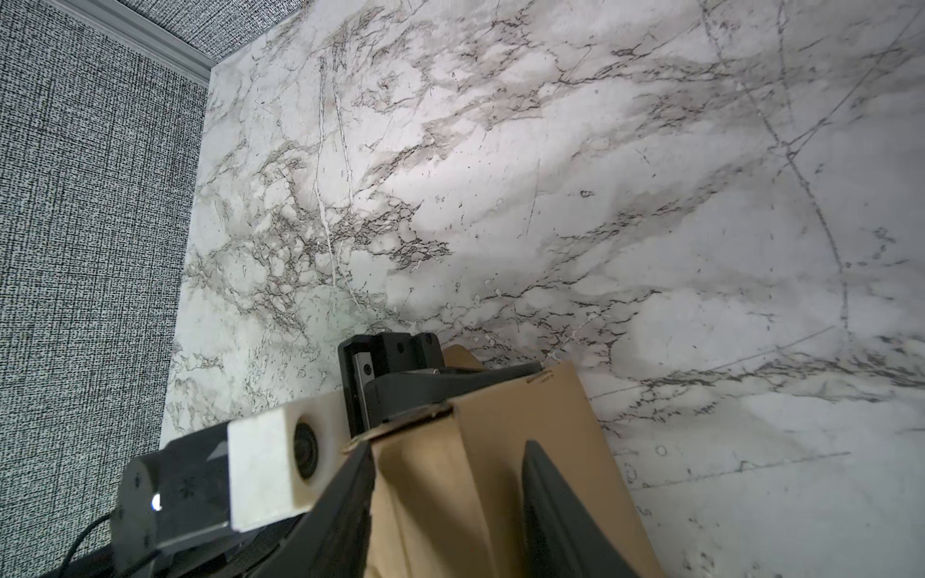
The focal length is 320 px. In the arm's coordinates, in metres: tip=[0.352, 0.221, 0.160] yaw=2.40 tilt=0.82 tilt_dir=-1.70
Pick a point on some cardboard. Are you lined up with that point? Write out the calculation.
Cardboard: pixel (448, 494)
Where the gripper would land if it went straight down: (453, 465)
Gap right in the picture ≈ 0.003 m
Gap up in the picture ≈ -0.004 m
Picture right, in the arm's axes = (cos(yaw), sin(yaw)) = (cos(2.40), sin(2.40)) = (-0.737, 0.675)
Picture up, in the arm's axes = (-sin(yaw), cos(yaw)) = (-0.675, -0.737)
Move = gap right × picture right + gap up × picture up = 0.003 × (-0.737, 0.675) + (-0.004) × (-0.675, -0.737) = (0.000, 0.005) m
New position = tip + move = (0.352, 0.221) + (0.000, 0.005) = (0.352, 0.226) m
Length of the move = √(0.000² + 0.005²) = 0.005 m
Lined up (within 0.02 m)? 0.005 < 0.02, so yes
